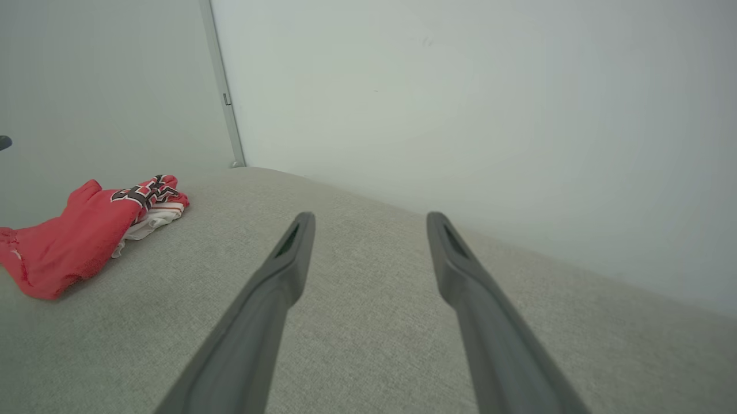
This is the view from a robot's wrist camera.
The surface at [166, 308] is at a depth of 268 millimetres.
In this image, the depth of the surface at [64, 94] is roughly 589 millimetres.
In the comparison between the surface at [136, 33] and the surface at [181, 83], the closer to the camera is the surface at [136, 33].
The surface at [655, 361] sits 222 millimetres from the camera.
